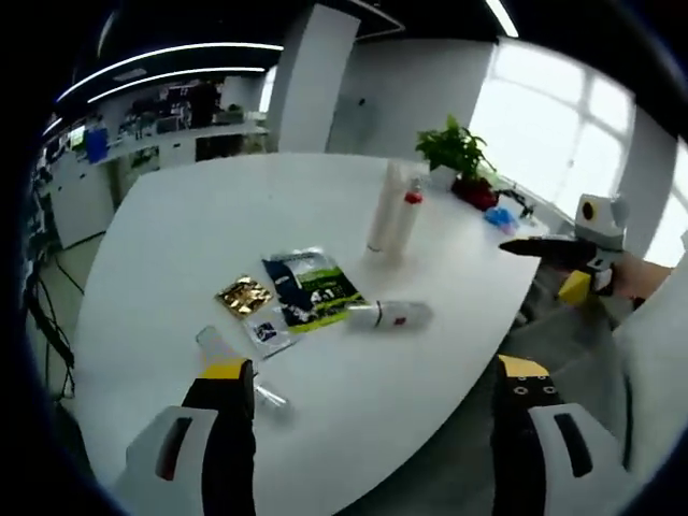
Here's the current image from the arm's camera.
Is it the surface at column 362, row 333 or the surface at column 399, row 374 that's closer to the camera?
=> The surface at column 399, row 374
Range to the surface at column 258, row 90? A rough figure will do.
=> About 379 centimetres
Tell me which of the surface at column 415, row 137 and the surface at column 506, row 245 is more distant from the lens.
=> The surface at column 415, row 137
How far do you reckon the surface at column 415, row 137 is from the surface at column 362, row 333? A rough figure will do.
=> About 278 centimetres
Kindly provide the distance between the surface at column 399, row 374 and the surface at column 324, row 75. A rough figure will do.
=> About 306 centimetres
